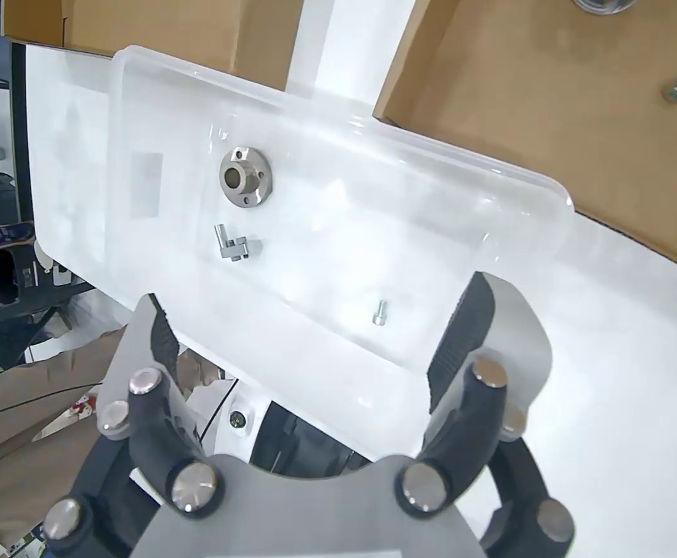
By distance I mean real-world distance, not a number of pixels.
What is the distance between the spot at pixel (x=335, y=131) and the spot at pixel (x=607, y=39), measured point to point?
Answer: ~194 mm
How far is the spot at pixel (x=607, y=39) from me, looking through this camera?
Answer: ~174 mm
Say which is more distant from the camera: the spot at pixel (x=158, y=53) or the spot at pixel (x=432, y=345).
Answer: The spot at pixel (x=432, y=345)
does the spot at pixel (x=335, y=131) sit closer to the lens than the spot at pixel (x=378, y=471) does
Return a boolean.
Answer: False
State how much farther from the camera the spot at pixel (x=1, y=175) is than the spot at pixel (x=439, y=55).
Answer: ~1212 mm
